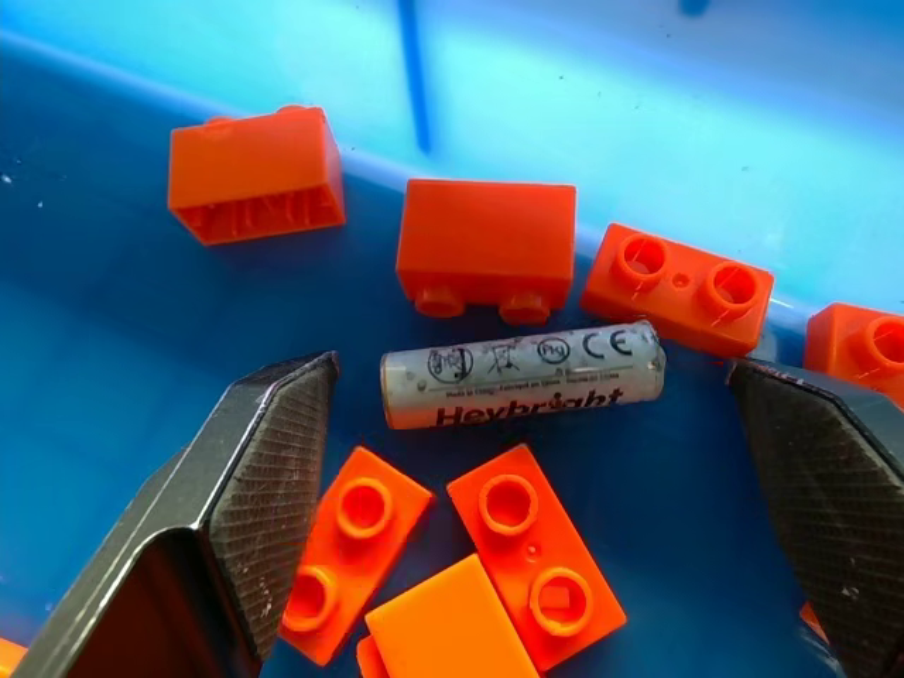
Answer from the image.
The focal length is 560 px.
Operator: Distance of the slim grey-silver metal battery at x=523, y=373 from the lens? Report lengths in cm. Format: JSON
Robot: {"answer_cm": 10.0}
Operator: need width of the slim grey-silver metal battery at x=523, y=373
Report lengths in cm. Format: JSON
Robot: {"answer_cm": 1.4}
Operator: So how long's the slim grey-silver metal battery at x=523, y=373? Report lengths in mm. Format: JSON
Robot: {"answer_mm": 52}
